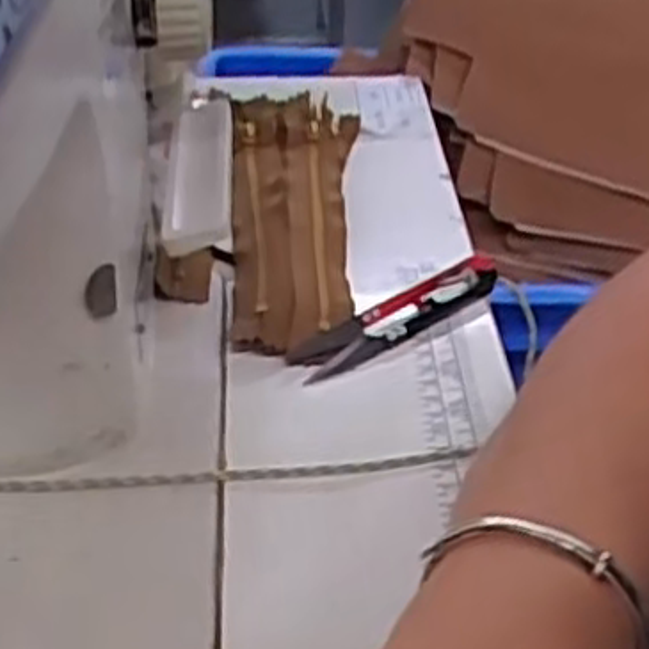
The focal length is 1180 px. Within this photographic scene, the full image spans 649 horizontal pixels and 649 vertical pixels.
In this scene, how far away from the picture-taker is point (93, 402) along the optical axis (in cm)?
40.2

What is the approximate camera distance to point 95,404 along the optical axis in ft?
1.322

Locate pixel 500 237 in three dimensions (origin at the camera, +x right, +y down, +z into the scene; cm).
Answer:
(10.2, -5.0, 69.9)

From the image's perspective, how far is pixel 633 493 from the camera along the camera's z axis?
1.025 feet

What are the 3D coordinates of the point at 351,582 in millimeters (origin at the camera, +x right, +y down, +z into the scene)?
(8, 81, 370)

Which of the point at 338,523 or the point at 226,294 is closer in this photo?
the point at 338,523

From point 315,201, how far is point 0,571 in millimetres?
252

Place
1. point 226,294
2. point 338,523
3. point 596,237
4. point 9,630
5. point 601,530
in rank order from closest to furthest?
1. point 601,530
2. point 9,630
3. point 338,523
4. point 226,294
5. point 596,237

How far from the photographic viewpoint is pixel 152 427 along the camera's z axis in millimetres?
419

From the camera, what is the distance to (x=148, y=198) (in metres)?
0.508

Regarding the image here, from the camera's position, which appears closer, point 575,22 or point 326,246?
point 326,246

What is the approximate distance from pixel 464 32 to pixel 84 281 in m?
0.416

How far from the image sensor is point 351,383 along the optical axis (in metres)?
0.458

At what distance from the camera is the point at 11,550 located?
0.372 m

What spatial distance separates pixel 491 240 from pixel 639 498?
39.8 cm

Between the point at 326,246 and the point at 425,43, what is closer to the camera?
the point at 326,246

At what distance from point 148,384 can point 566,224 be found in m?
0.336

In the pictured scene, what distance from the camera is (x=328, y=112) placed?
0.636 metres

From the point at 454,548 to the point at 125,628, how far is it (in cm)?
10.7

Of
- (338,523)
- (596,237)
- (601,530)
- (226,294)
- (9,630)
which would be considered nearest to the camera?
(601,530)

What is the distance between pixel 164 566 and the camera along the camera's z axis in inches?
14.71

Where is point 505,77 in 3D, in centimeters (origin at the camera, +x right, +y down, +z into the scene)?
(10.8, -14.7, 72.3)

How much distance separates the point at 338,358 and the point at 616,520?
0.177 m
